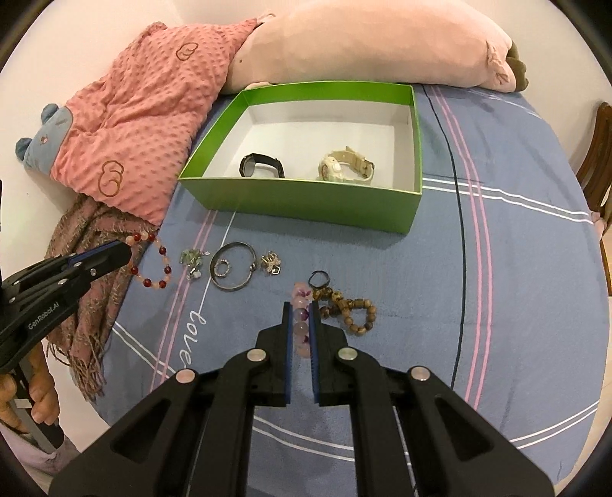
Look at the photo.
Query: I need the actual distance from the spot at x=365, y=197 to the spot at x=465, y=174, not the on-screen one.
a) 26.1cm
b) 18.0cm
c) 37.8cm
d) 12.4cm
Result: b
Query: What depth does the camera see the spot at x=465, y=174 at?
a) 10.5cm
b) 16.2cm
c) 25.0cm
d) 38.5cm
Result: c
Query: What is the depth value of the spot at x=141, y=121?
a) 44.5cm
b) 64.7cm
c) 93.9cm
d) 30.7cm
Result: d
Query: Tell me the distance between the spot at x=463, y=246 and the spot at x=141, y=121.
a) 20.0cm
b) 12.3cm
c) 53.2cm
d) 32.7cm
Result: c
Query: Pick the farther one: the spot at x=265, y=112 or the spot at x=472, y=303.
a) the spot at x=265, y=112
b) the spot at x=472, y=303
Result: a
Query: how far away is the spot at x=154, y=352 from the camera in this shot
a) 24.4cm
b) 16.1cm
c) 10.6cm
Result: a
